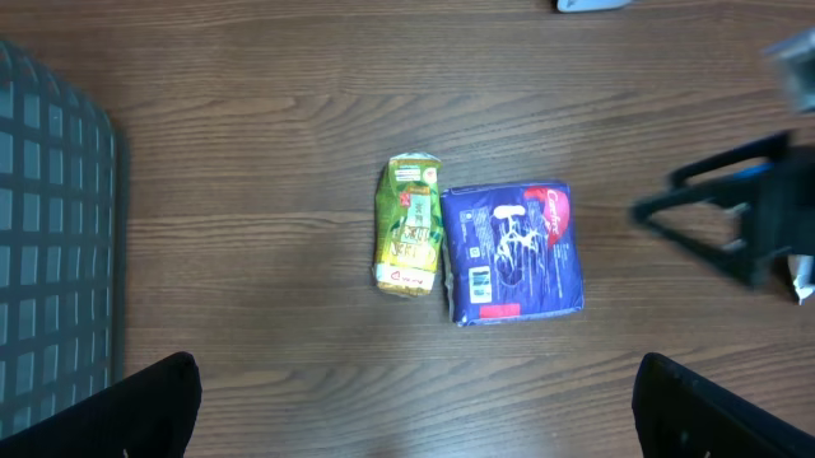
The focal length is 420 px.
forward TCP travel left to the grey gridded basket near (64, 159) (m): 0.248
Euclidean distance to the barcode near (479, 272) from fingertips (m): 0.291
the blue packet distance (gripper tips) (m): 0.298
the grey gridded basket horizontal side vs hand: left
